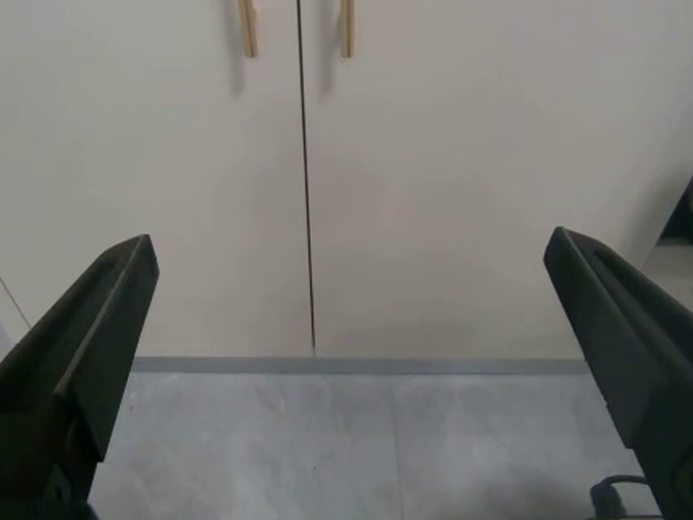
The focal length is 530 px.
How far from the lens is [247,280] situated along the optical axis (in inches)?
24.65

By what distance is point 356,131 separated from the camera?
49.7cm

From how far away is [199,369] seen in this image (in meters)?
0.83

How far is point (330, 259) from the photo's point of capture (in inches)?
23.89

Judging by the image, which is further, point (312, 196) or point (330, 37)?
point (312, 196)

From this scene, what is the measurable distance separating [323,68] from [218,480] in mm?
556

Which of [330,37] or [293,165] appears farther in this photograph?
[293,165]

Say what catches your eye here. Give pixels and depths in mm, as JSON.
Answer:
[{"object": "cabinet doors", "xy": [294, 154], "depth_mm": 511}]

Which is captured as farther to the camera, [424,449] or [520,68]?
[424,449]

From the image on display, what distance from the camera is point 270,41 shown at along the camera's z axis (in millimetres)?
437

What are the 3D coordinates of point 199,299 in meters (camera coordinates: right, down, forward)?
(-0.187, 0.049, 0.649)

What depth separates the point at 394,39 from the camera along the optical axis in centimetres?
44.0

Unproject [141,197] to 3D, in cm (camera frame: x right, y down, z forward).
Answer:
(-21.8, -6.6, 54.1)

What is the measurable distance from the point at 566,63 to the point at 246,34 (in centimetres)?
27.1

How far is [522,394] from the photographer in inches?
32.63

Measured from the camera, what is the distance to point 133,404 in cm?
77.9

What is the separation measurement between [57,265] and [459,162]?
0.48 m

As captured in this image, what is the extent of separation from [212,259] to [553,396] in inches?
22.49
